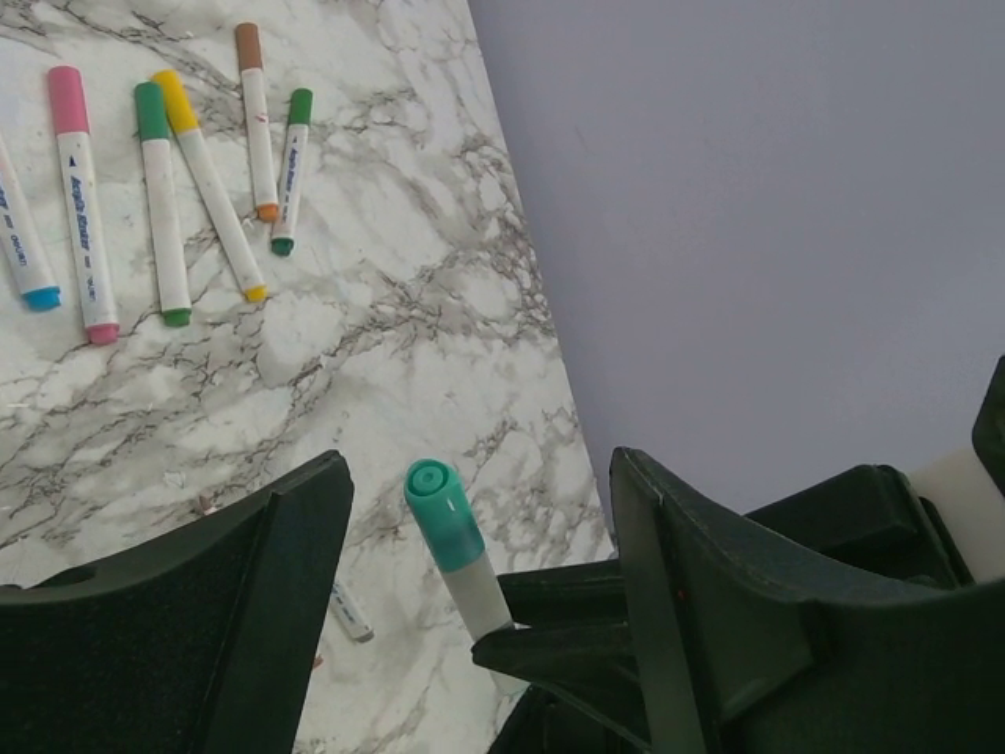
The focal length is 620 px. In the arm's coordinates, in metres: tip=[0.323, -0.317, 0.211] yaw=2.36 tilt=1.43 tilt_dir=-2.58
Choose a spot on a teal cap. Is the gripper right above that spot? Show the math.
Teal cap: pixel (445, 516)
Where the gripper would land: (59, 540)
Offset right in the picture: about -0.011 m (measured in the arm's xy plane; from this camera angle, the point appears right of the landing spot)
Offset up in the picture: about -0.015 m (measured in the arm's xy plane; from this camera angle, the point appears above the landing spot)
Picture right, in the arm's axes = (cos(yaw), sin(yaw)) = (cos(2.36), sin(2.36)) = (-0.710, 0.704)
Picture up, in the arm's axes = (-sin(yaw), cos(yaw)) = (-0.704, -0.710)
Move = offset right * picture right + offset up * picture up = -0.011 * (-0.710, 0.704) + (-0.015) * (-0.704, -0.710) = (0.018, 0.003) m
New position = tip + move = (0.323, -0.317) + (0.018, 0.003) = (0.341, -0.314) m
Distance to move = sqrt(0.018^2 + 0.003^2) = 0.018 m
Lined up (within 0.02 m)? 0.018 < 0.02, so yes
